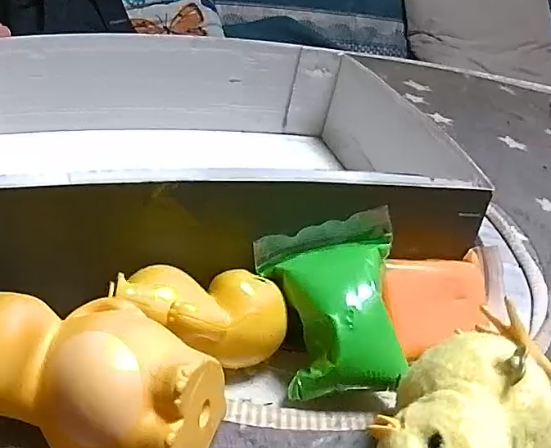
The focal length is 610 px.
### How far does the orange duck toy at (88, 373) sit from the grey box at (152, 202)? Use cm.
~7.6 centimeters

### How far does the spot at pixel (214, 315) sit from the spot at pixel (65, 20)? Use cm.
~119.6 centimeters

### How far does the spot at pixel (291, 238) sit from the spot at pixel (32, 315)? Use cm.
~10.4 centimeters

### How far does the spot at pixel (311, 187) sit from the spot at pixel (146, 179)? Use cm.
~6.1 centimeters

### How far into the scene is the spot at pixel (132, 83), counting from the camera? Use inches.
~15.2 inches

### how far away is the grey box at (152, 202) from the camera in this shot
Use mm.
~216 millimeters

